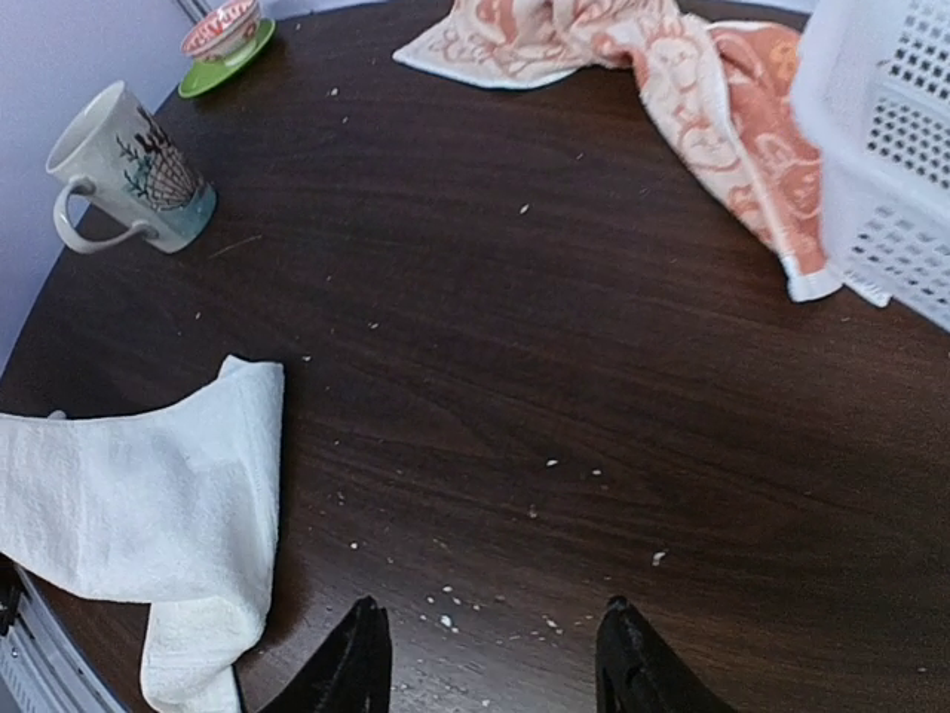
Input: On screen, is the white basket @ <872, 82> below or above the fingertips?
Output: Above
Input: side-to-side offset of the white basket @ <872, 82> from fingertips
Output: Right 10.7 inches
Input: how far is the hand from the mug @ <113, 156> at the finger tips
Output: 15.0 inches
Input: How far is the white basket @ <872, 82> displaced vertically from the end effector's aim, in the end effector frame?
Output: Up 6.5 inches
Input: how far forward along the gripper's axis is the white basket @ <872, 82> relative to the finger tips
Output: 9.4 inches
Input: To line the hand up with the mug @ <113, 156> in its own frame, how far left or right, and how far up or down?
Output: Left 10.6 inches, then up 4.2 inches
